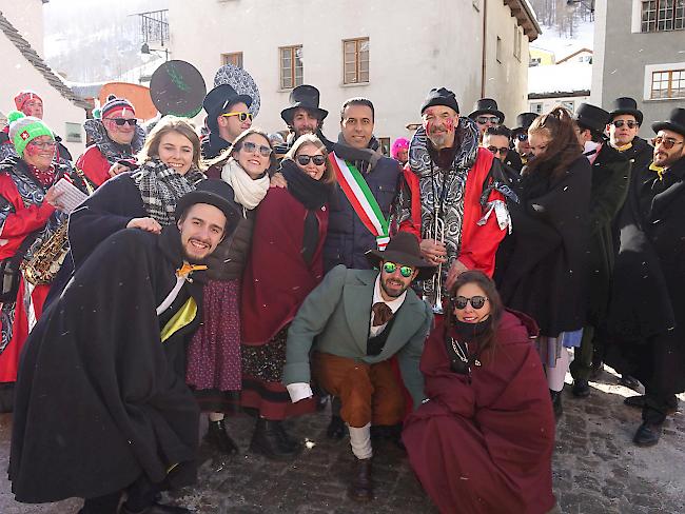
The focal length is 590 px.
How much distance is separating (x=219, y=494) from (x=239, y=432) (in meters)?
0.86

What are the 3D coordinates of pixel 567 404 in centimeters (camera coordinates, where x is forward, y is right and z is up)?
(460, 176, -116)

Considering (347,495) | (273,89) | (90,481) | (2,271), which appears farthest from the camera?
(273,89)

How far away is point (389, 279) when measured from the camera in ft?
11.1

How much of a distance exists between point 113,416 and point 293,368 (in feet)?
3.52

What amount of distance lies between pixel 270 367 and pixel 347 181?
4.18 feet

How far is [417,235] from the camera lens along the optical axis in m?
3.88

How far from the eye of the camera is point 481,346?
3092mm

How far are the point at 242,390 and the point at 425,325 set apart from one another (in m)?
1.21

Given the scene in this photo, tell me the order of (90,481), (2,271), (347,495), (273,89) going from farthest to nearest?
1. (273,89)
2. (2,271)
3. (347,495)
4. (90,481)

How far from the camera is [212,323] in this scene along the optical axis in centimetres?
343

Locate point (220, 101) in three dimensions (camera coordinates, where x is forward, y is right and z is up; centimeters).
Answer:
(440, -91, 116)

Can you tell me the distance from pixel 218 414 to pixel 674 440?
3.06 metres

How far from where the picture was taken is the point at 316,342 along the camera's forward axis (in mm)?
3650

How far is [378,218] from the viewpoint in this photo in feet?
12.5

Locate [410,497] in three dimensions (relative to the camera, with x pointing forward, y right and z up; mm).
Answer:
(3244, 374, -1326)

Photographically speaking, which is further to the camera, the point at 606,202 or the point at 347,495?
the point at 606,202

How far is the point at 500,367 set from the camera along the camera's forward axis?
305 centimetres

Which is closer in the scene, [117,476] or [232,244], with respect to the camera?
[117,476]

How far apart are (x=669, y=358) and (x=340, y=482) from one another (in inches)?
95.3

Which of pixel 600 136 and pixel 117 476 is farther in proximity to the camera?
pixel 600 136

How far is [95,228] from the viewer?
287 cm

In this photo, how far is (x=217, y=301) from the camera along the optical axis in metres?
3.44
